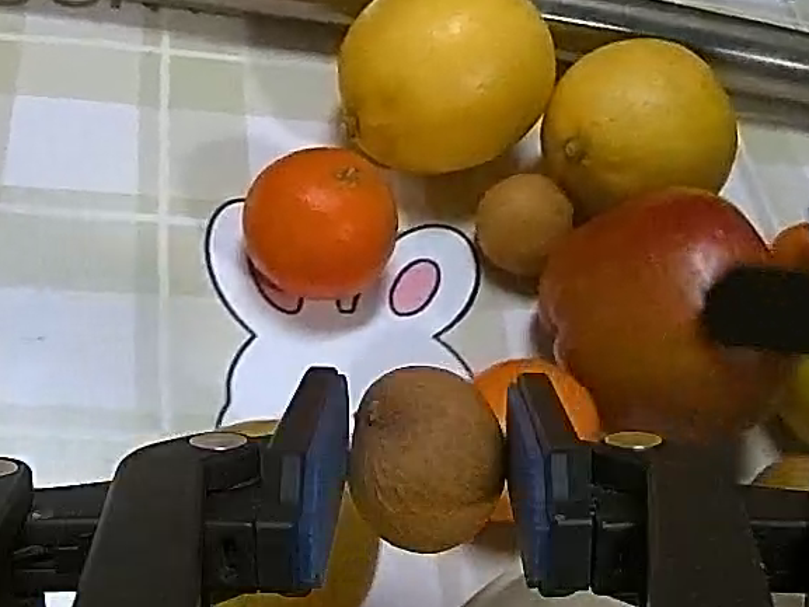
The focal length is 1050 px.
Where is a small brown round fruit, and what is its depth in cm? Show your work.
Pixel: (428, 440)
Opposite edges: (426, 367), (426, 553)
Span in the image = 553 - 367 = 186 px
Actual span ≈ 2.8 cm
Depth = focal length × actual span / span in the image = 1050 × 2.8 / 186 = 15.8 cm
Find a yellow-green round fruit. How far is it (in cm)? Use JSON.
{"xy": [638, 118], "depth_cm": 27.8}
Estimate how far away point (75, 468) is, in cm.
21.3
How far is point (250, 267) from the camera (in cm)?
26.4
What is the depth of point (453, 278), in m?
0.281
